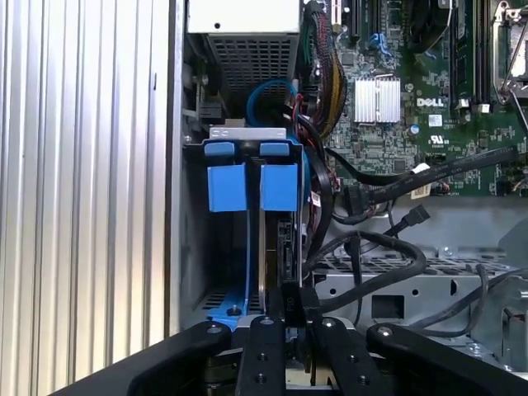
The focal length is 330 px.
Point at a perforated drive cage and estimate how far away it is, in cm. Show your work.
Position in the image: (252, 59)
Edge pixels: (221, 67), (294, 66)
Apparent size = sqrt((294 - 221)^2 + (67 - 66)^2) = 73 px
Actual size ≈ 4.9 cm
Distance = focal length * actual size / apparent size = 330 * 4.9 / 73 = 22.2 cm
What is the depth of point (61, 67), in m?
0.347
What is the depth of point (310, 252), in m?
0.244
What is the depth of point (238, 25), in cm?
17.8
